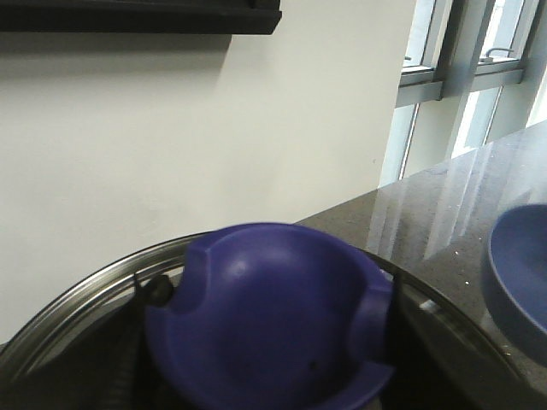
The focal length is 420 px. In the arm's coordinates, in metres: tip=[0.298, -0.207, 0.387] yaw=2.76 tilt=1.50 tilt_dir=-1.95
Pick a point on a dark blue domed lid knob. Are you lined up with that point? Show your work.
Dark blue domed lid knob: at (269, 320)
Spot straight below the gripper: (272, 307)
Error right in the image ~ -0.001 m
Error up in the image ~ -0.010 m
Image right, in the arm's axes = (cos(yaw), sin(yaw)) = (cos(2.76), sin(2.76)) = (-0.928, 0.372)
Image up, in the arm's axes = (-sin(yaw), cos(yaw)) = (-0.372, -0.928)
Move = error right * image right + error up * image up = -0.001 * (-0.928, 0.372) + (-0.010) * (-0.372, -0.928) = (0.005, 0.009) m
Goal = tip + move = (0.298, -0.207) + (0.005, 0.009) = (0.303, -0.198) m
Length of the move = sqrt(0.005**2 + 0.009**2) = 0.010 m
Lined up (within 0.02 m)? 0.010 < 0.02, so yes
